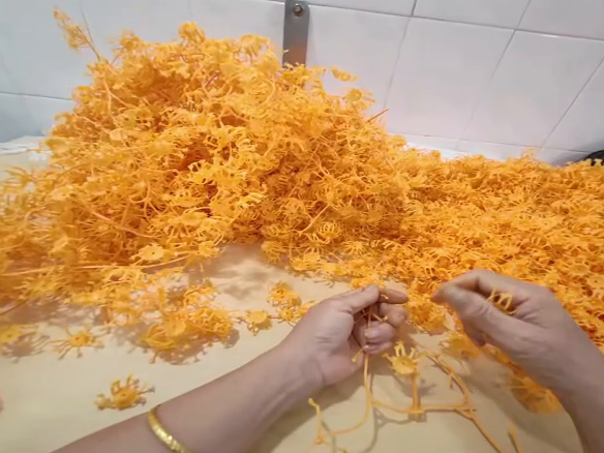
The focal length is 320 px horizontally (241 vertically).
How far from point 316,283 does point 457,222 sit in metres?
0.183

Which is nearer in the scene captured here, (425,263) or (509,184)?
(425,263)

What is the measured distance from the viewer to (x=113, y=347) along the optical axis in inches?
10.32

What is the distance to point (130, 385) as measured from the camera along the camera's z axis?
0.767ft

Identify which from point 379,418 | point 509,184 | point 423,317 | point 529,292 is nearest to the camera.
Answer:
point 529,292

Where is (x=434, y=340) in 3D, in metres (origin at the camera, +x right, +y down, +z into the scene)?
(0.123, 0.141, 0.288)

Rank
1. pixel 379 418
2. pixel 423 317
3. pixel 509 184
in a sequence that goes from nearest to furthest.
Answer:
1. pixel 379 418
2. pixel 423 317
3. pixel 509 184

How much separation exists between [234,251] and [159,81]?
24.7 cm

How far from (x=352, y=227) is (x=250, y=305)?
164 millimetres

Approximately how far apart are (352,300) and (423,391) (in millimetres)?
112

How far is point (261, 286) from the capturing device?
328 mm

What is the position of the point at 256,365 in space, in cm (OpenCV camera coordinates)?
(-2.9, 12.2, 21.3)

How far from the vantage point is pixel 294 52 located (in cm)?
48.0

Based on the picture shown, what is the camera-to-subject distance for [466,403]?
235 mm

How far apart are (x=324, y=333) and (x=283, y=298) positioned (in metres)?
0.092

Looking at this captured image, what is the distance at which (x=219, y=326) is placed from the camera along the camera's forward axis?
264mm

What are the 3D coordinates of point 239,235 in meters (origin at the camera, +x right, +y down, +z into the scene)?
(-0.069, 0.014, 0.367)

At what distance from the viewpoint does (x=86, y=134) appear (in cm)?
37.9

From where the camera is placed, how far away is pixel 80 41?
15.40 inches

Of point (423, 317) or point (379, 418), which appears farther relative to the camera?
point (423, 317)

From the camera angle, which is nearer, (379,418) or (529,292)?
(529,292)

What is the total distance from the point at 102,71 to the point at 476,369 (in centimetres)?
51.2

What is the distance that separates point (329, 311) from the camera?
9.25 inches
